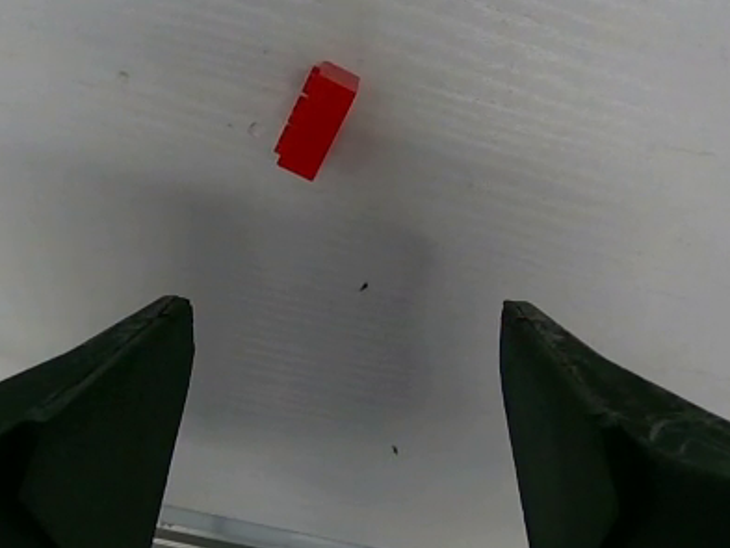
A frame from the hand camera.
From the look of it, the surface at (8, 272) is 20 centimetres from the camera.
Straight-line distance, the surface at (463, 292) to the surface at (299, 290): 4 centimetres.
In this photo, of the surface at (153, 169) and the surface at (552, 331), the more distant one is the surface at (153, 169).
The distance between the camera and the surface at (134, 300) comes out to 21 centimetres.
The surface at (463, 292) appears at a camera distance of 20 centimetres.
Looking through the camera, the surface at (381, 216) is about 19 centimetres away.
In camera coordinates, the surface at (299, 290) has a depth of 20 centimetres.
